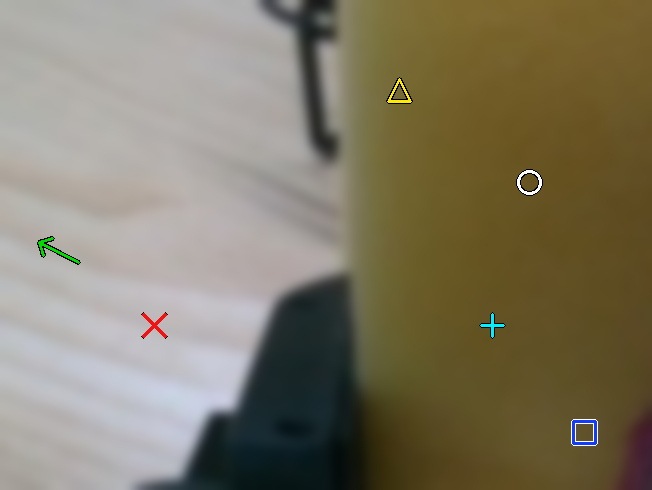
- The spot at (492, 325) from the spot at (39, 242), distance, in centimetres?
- 17.7 centimetres
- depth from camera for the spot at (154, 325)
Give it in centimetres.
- 21.2 centimetres
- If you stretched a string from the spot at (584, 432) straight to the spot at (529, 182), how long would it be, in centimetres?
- 2.5 centimetres
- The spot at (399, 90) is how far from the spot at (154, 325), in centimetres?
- 15.5 centimetres
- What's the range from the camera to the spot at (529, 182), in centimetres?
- 6.5 centimetres
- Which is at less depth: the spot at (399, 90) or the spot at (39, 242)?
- The spot at (399, 90)
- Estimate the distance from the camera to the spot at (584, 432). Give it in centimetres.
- 7.9 centimetres
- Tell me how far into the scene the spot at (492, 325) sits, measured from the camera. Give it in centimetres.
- 7.4 centimetres
